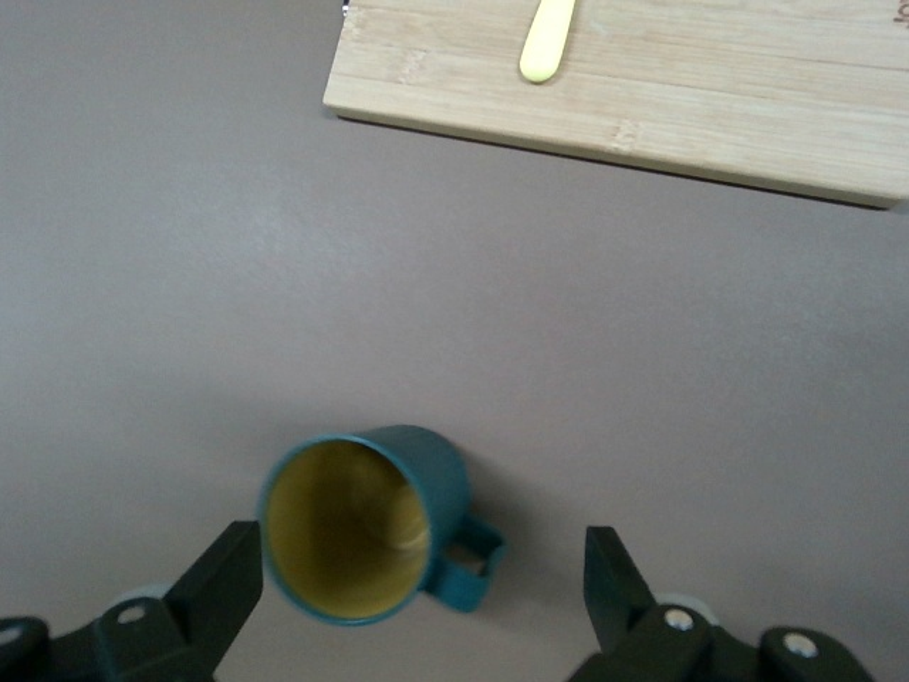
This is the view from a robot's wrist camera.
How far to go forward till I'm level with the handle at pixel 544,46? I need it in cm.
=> 16.2 cm
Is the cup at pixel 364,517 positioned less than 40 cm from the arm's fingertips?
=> Yes
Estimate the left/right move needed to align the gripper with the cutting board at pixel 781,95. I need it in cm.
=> 17.9 cm to the right
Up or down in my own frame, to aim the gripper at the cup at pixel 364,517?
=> Down
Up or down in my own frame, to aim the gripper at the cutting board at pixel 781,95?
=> Up
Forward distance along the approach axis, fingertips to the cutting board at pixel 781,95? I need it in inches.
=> 5.4 in
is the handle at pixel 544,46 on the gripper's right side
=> Yes
